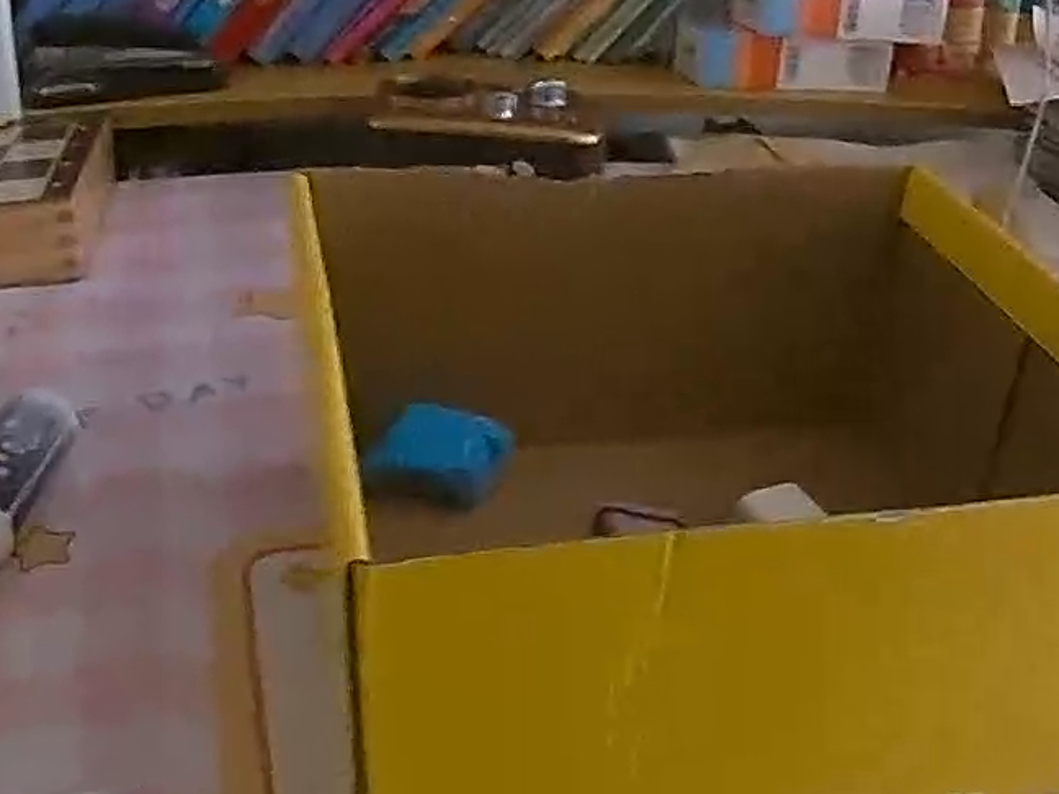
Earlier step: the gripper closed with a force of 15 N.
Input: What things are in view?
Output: There is a yellow cardboard box with a blue item and a white item in it, a checked table covering, a wooden case, and a shelf of books and packages.
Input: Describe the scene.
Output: An open cardboard container with a few small items inside sits on a table with a pink and white checked covering. A wooden case is at the left edge. Behind the table, a shelf holds a row of colourful books and some stacked packages.
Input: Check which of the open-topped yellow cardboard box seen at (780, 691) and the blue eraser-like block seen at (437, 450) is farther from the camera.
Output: The blue eraser-like block.
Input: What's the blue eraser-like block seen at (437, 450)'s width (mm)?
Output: 47 millimetres.
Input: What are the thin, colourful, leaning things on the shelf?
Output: A row of books
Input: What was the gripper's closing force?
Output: 15 N
